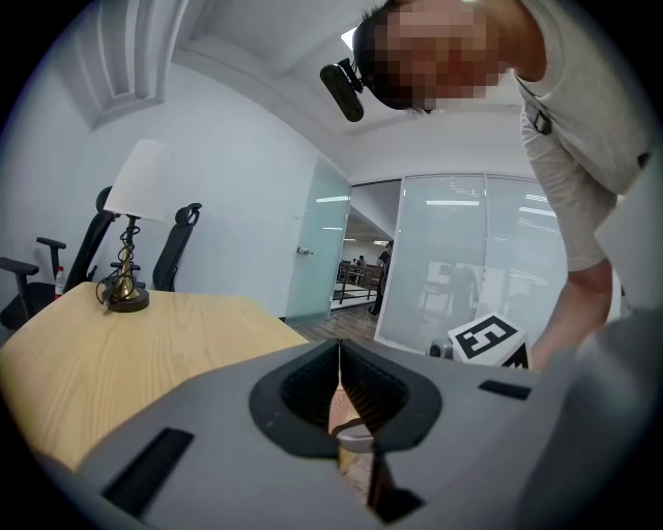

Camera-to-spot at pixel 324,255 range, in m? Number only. 2.23
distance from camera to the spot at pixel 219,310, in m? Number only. 0.37
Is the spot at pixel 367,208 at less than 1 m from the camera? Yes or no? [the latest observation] No
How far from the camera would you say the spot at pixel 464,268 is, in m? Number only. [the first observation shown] 1.43
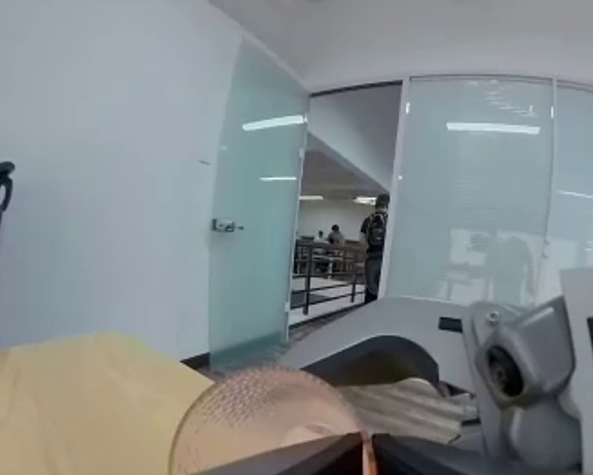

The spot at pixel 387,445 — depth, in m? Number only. 0.07
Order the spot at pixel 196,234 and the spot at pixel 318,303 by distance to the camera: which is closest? spot at pixel 196,234
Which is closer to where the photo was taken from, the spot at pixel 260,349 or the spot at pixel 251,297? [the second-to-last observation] spot at pixel 260,349
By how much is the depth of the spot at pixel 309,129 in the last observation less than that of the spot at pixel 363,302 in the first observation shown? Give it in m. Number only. 1.00
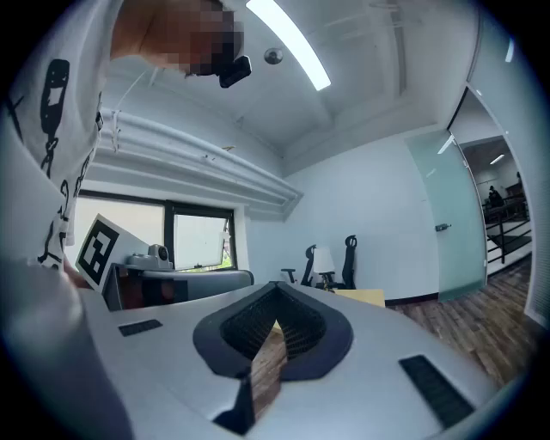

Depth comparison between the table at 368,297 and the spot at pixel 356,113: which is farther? spot at pixel 356,113
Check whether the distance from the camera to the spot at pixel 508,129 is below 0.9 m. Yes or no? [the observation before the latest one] No
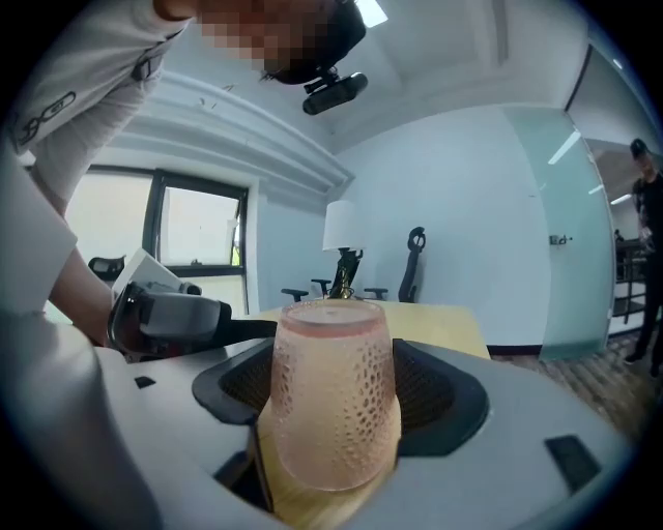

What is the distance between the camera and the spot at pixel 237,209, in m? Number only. 1.51
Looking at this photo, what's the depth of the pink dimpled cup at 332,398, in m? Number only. 0.06
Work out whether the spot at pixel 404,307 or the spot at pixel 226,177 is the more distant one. spot at pixel 226,177
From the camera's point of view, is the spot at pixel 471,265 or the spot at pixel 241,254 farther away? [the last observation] spot at pixel 241,254
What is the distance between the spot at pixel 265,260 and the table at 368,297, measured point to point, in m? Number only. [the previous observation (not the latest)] 1.45
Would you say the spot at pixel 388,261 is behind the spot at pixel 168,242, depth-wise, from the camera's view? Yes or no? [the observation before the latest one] Yes
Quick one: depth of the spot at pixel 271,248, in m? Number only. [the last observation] 1.45
